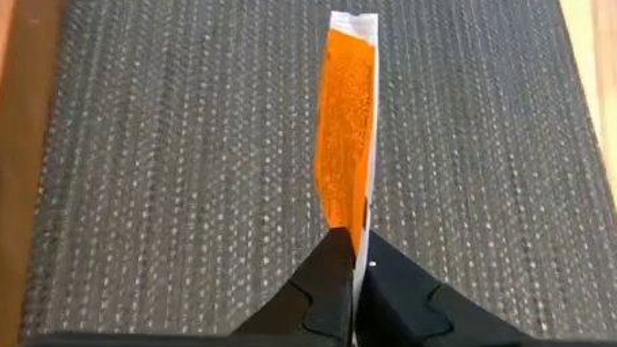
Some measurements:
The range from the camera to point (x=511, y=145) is 10 inches.
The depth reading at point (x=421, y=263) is 9 inches.
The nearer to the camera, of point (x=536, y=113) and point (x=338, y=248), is point (x=338, y=248).
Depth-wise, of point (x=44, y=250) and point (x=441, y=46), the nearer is point (x=44, y=250).
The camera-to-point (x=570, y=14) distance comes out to 12 inches.
